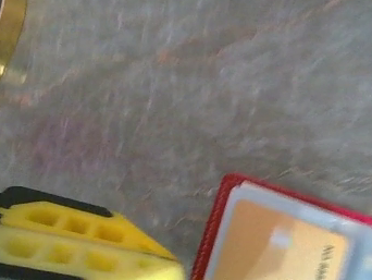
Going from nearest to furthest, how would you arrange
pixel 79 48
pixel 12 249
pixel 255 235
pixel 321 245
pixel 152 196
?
pixel 12 249, pixel 321 245, pixel 255 235, pixel 152 196, pixel 79 48

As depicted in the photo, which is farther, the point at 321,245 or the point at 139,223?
the point at 139,223

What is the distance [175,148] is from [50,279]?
128mm

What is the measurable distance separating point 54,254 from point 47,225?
2.3 centimetres

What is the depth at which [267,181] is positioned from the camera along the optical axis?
0.20 meters

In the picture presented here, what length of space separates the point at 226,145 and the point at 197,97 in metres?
0.04

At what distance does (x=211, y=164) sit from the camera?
0.22 meters

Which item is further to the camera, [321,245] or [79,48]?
[79,48]

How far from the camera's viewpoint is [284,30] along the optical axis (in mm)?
211

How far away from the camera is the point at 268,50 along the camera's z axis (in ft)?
0.70

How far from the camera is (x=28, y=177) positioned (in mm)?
342

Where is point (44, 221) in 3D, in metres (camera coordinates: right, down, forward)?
(-0.050, 0.029, 0.158)

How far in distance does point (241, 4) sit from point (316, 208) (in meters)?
0.12

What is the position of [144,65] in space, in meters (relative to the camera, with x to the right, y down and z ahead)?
(-0.026, -0.048, 0.280)

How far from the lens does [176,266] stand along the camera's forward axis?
0.474ft

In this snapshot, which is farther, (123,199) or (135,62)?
(135,62)

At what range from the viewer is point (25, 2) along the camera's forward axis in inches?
16.36

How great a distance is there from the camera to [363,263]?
15.3 cm

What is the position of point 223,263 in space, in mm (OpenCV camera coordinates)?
(17, 56, 191)

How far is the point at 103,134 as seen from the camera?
0.29m

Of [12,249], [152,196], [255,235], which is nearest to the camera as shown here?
[12,249]

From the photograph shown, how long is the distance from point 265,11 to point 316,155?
0.280 feet

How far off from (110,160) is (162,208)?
0.192 feet
